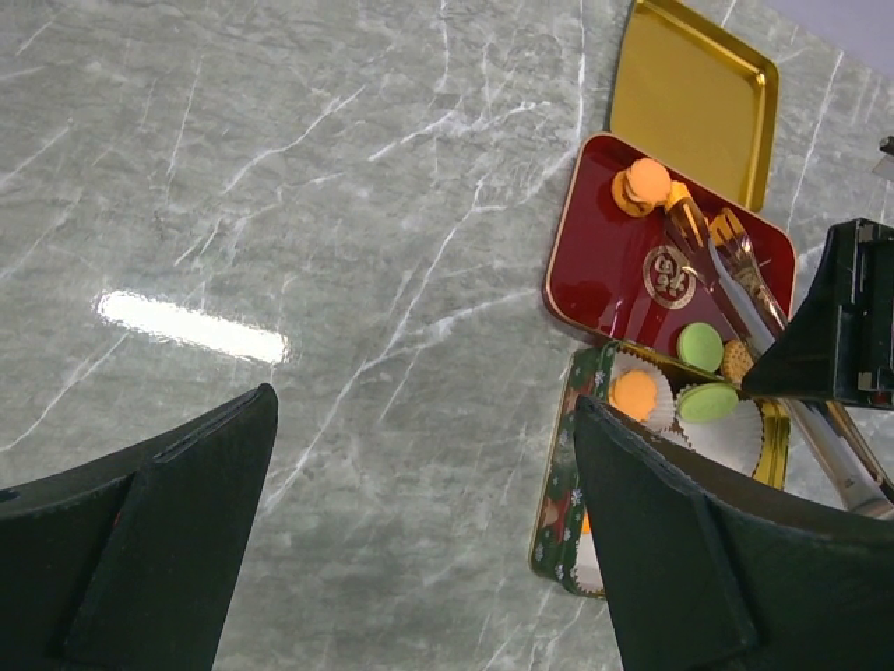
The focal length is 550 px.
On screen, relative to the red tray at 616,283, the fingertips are lower.
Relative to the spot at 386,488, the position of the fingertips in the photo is higher.
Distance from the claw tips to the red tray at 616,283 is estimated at 0.34 meters.
